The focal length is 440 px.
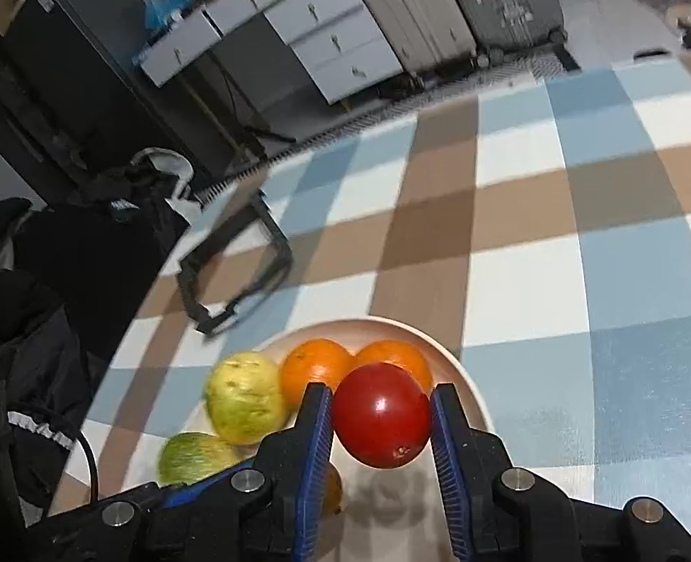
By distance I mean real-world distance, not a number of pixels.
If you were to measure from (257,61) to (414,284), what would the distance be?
260.0cm

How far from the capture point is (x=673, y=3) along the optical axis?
1377mm

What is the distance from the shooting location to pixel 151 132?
7.124 ft

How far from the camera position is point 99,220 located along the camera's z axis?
2.660ft

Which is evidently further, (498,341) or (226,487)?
(498,341)

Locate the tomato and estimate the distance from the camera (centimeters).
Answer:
(381, 425), 11.6 centimeters

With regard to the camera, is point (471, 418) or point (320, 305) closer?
point (471, 418)

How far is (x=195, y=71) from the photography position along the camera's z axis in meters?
2.304

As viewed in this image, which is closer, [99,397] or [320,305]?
[320,305]

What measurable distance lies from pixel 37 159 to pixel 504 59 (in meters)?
2.990

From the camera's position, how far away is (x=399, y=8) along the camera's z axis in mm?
1549

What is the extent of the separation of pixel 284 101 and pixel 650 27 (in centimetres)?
213.1

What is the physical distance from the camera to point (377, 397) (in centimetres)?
11.9

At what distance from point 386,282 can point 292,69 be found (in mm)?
2497

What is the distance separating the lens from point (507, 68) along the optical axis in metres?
1.548

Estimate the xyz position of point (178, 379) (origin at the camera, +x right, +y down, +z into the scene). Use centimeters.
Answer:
(-15.3, 8.8, 36.7)

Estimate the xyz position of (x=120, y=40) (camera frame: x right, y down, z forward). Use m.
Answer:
(-1.297, -1.359, 1.945)

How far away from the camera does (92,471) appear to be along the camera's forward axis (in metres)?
0.349
